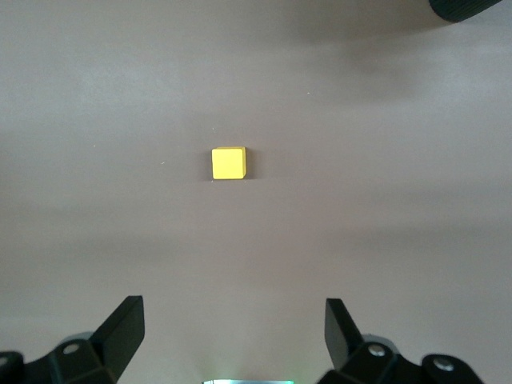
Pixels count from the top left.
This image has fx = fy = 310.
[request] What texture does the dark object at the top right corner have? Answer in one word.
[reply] Ribbed
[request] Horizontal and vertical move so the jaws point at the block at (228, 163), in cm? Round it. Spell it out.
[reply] Three centimetres left / seven centimetres up.
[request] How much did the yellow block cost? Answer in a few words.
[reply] Can't tell from the photo.
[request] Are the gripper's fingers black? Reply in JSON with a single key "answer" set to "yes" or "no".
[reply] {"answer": "yes"}
